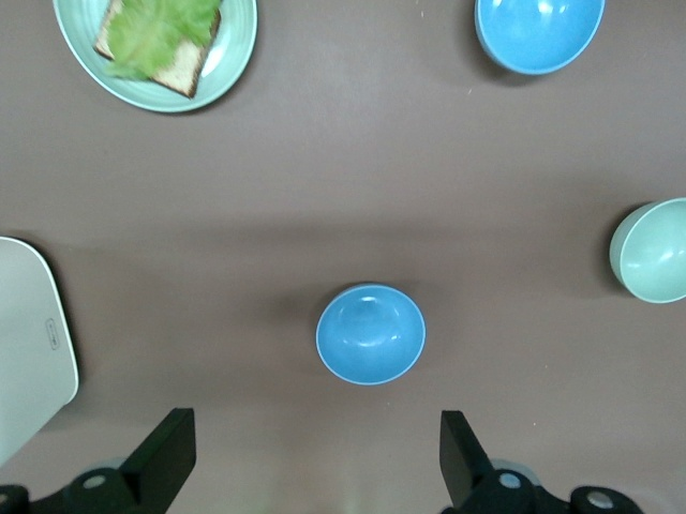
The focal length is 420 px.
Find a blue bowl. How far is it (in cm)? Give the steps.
Location: (372, 329)
Opposite edges: (316, 334), (424, 334)
Size in the image = 424 - 316 = 108 px
Actual size: about 13.5 cm
Depth = focal length * actual size / size in the image = 420 * 13.5 / 108 = 52.5 cm
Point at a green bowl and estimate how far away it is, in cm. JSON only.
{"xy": [649, 241], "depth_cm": 54.7}
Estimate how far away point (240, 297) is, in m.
0.536
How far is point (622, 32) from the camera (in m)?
0.478
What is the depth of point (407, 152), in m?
0.499
